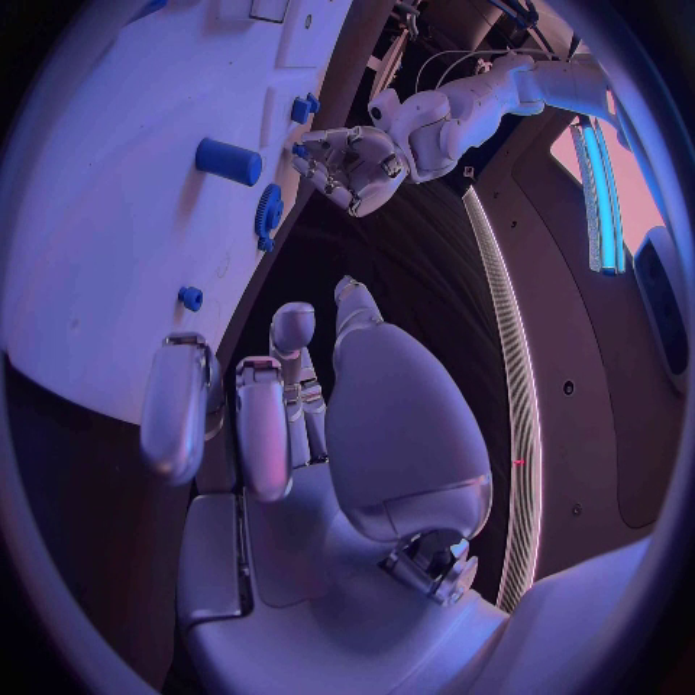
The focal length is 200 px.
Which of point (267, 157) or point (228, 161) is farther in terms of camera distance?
point (267, 157)

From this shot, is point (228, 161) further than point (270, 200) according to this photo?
No

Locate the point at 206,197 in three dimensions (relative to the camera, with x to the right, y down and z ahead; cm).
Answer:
(-9.5, -8.4, 10.1)

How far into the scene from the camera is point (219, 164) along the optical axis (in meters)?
0.076

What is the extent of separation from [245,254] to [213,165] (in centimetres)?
16.2

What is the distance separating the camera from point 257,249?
267 millimetres

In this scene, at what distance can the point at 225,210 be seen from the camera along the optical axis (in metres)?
0.136

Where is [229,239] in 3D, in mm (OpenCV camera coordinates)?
(-114, -87, 167)

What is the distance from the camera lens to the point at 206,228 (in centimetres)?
11.8

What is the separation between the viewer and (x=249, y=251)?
0.239 metres

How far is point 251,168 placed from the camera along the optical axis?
0.079 metres

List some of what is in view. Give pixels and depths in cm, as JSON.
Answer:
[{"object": "gear", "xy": [267, 215], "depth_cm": 22.6}]

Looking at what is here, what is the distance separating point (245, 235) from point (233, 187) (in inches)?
2.91

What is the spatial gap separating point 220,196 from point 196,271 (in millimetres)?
52

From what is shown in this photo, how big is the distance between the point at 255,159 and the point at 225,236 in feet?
0.331

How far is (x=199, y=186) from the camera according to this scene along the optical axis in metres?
0.088

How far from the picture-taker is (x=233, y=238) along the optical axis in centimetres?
17.5
